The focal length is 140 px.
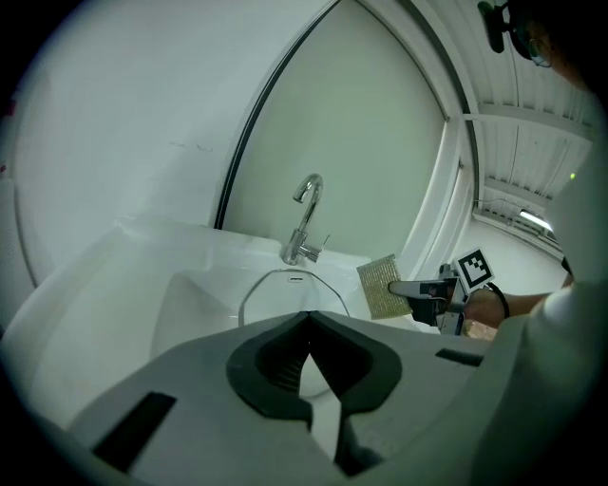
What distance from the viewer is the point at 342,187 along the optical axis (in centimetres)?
68.5

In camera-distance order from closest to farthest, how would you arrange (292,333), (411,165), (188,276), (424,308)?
1. (292,333)
2. (424,308)
3. (188,276)
4. (411,165)

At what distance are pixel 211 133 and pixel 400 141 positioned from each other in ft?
3.586

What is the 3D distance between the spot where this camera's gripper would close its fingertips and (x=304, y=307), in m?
0.381

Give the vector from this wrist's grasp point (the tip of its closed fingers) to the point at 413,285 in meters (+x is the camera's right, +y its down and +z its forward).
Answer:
(0.187, 0.025, 0.108)

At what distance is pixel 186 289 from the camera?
0.809 ft

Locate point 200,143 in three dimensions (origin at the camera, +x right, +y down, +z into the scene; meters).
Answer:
(-0.259, -0.244, 0.268)

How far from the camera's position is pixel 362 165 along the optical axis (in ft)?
2.272

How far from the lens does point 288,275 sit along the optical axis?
0.400 metres

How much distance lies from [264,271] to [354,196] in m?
0.628

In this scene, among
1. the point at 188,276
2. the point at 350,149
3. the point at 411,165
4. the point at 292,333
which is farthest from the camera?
the point at 411,165

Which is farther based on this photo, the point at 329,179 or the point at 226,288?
the point at 329,179

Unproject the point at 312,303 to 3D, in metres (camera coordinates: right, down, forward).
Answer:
(0.022, 0.211, 0.470)

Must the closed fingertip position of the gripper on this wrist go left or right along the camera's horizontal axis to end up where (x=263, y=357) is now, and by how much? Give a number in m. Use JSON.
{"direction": "left", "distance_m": 0.028}

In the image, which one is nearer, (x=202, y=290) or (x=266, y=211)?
(x=202, y=290)

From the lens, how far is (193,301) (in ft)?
0.858

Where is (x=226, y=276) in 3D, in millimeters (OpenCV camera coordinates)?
(-185, 81, 307)

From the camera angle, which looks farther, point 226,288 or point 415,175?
point 415,175

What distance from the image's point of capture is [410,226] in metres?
1.212

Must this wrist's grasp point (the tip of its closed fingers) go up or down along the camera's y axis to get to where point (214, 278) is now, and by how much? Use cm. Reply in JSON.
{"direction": "down", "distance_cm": 3.1}

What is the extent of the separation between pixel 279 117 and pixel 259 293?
0.621m

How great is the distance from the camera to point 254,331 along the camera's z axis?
72 mm

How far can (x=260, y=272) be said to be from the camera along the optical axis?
351 millimetres

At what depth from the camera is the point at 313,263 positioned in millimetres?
526

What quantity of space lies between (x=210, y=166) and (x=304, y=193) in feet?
0.840

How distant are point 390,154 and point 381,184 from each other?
21.9cm

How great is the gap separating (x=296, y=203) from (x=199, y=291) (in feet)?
1.572
